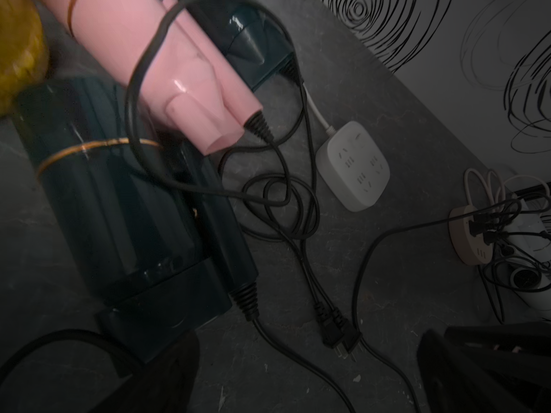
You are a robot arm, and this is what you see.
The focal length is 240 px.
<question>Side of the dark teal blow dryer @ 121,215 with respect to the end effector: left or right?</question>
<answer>left</answer>
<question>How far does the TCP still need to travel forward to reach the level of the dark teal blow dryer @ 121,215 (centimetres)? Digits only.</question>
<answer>5.3</answer>
